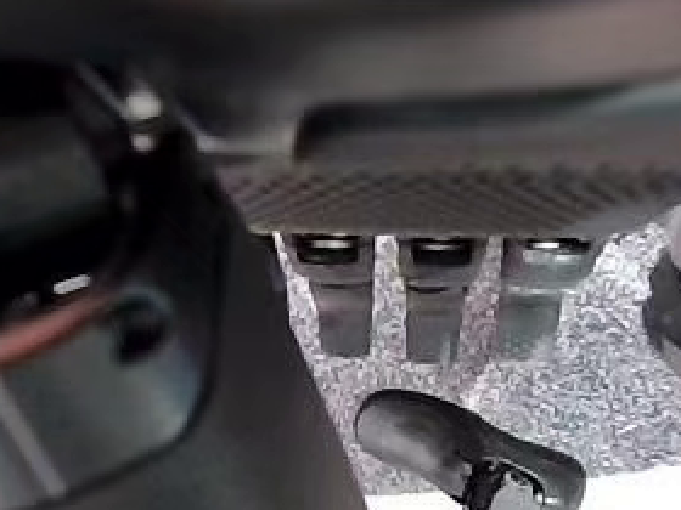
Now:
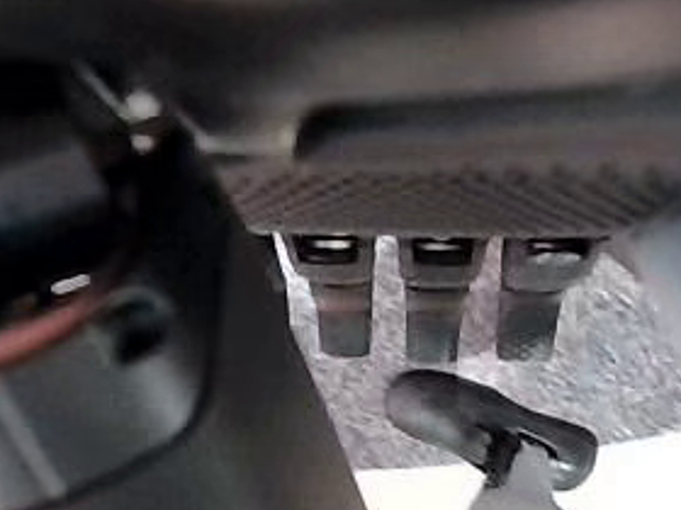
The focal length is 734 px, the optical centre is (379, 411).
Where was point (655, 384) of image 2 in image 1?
[649, 413]
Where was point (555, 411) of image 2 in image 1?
[541, 439]
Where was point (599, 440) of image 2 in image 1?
[588, 472]
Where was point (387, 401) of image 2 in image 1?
[358, 424]
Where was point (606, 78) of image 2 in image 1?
on the gripper
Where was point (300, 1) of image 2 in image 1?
on the gripper
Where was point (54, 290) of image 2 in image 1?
on the gripper
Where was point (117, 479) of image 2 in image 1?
on the gripper
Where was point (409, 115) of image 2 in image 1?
on the gripper
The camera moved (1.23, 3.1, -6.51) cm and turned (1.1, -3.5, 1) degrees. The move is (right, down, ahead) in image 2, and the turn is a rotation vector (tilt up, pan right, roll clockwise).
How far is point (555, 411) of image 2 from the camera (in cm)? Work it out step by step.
Match in image 1: (541, 439)
Lens distortion: small
With the camera's turn undone = (541, 439) rotated by (-1.1, 3.5, -1) degrees = (589, 450)
Shift in y = 450 − 411 = 39 px
Pixels from centre = 450 − 411 = 39 px
Depth = (focal length × move down − pixels from centre × move ahead) ÷ shift = (734 × 3.1 − 39 × (-6.51)) ÷ 39 = (2275.4 − (-253.89)) ÷ 39 = 2529.29 ÷ 39 = 64.9 cm
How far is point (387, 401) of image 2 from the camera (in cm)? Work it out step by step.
Match in image 1: (358, 424)
Lens distortion: small
With the camera's turn undone = (358, 424) rotated by (-1.1, 3.5, -1) degrees = (403, 438)
Shift in y = 438 − 401 = 37 px
Pixels from centre = 438 − 411 = 27 px
Depth = (focal length × move down − pixels from centre × move ahead) ÷ shift = (734 × 3.1 − 27 × (-6.51)) ÷ 37 = (2275.4 − (-175.77)) ÷ 37 = 2451.17 ÷ 37 = 66.2 cm
